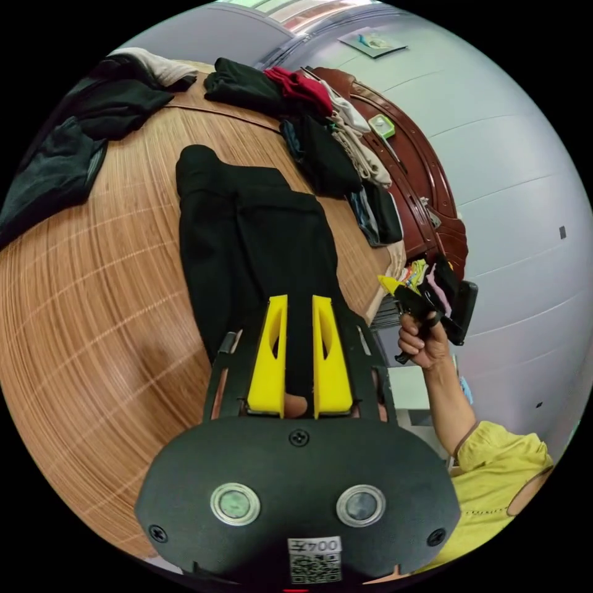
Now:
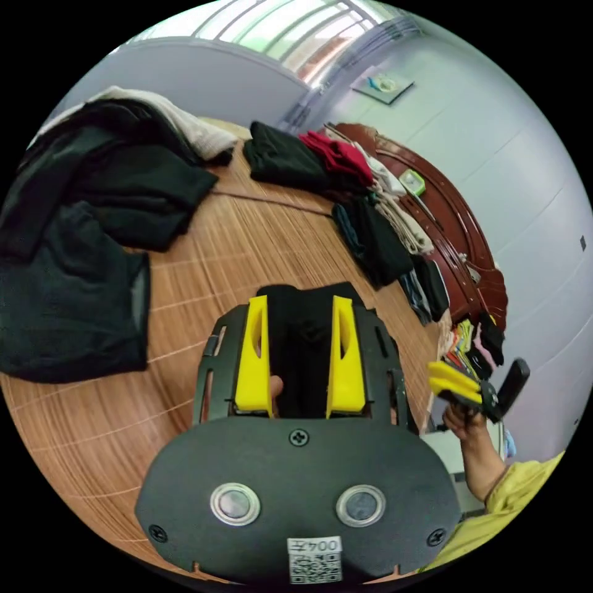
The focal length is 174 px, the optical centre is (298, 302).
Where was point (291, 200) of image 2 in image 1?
[239, 114]
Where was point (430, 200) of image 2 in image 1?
[398, 144]
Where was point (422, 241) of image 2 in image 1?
[375, 167]
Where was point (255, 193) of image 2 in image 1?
[204, 106]
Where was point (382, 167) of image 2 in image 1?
[347, 103]
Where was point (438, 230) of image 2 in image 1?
[402, 171]
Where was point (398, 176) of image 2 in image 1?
[368, 118]
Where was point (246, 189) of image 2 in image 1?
[196, 104]
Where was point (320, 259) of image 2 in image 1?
[255, 155]
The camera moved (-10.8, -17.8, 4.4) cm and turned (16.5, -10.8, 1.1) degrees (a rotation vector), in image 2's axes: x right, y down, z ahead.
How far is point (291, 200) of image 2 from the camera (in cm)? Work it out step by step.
Match in image 1: (239, 114)
Lens distortion: too large to triangulate
Depth by eye ~ 54.6 cm
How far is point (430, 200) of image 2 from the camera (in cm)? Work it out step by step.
Match in image 1: (398, 144)
Lens distortion: too large to triangulate
Depth by eye ~ 104.3 cm
